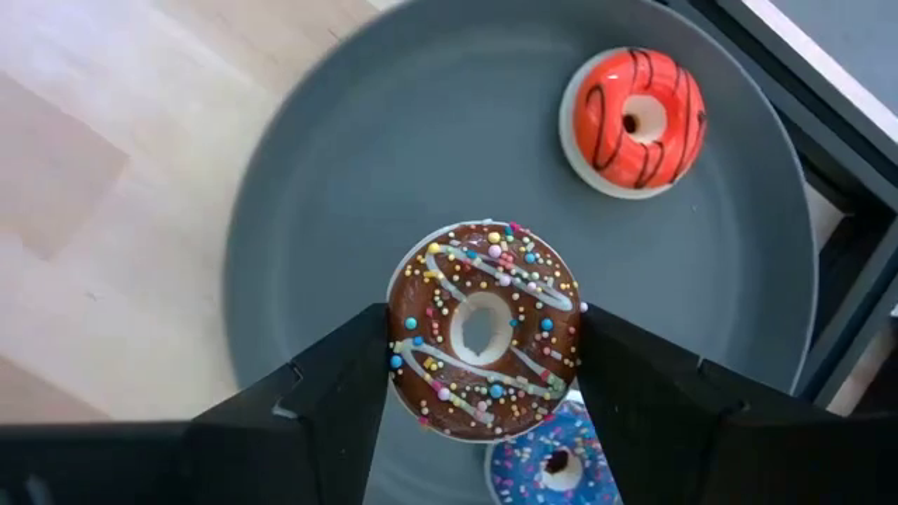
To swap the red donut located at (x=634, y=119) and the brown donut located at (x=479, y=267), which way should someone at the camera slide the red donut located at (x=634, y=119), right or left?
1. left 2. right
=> 1
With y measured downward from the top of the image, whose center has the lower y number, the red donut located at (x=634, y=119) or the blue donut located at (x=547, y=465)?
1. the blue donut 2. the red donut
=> 2
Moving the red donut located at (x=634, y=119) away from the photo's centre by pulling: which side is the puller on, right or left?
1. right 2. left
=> 1
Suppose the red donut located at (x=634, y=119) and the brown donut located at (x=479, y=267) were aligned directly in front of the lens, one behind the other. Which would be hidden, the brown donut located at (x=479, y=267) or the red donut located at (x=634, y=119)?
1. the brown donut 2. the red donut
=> 2
